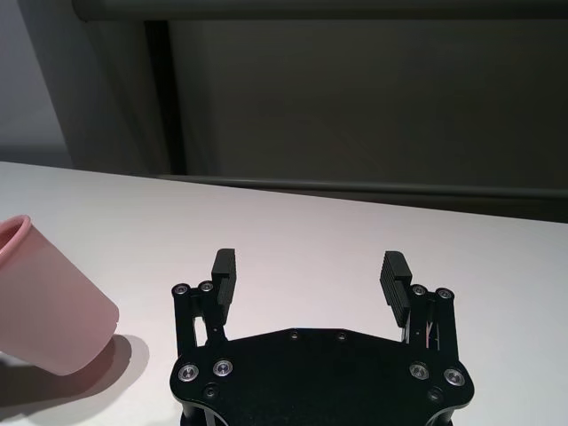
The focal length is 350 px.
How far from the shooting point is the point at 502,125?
0.849 meters

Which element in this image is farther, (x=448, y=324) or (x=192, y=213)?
(x=192, y=213)

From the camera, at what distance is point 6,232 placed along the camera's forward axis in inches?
7.86

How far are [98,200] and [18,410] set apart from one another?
296mm

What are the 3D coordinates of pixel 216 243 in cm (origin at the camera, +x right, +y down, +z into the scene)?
(-7.5, 2.9, 37.6)

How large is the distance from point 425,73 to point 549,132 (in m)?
0.346

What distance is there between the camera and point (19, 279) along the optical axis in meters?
0.178

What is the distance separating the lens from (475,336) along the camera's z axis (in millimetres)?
265

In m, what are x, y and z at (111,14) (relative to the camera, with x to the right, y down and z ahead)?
(-0.311, -0.360, 0.617)

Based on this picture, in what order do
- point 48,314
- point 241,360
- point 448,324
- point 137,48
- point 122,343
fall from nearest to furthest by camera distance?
point 241,360, point 448,324, point 48,314, point 122,343, point 137,48

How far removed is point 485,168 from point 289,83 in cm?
55.2

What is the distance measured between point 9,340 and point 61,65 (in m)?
0.560

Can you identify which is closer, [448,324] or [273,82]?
[448,324]

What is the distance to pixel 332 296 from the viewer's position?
0.304 metres

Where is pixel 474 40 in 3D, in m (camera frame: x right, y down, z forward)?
(0.415, -0.389, 0.764)

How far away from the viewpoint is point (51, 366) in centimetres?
20.8

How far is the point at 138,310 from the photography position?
0.955 ft

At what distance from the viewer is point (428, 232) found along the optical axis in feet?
1.287

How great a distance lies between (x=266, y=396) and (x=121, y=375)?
0.619ft

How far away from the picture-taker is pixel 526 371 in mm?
240

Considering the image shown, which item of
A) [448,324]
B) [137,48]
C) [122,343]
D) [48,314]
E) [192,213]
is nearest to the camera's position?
[448,324]

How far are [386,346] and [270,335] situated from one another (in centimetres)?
3.8
